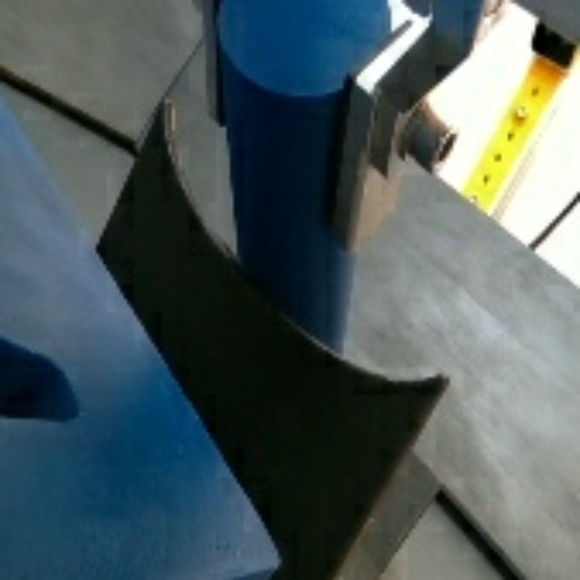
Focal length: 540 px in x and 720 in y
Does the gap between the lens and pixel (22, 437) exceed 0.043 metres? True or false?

True

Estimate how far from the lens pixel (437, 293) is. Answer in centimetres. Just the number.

42.6

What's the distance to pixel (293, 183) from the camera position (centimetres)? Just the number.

12.3

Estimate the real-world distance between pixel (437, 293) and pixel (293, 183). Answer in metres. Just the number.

0.325

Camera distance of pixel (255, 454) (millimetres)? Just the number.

156

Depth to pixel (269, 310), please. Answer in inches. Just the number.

6.2

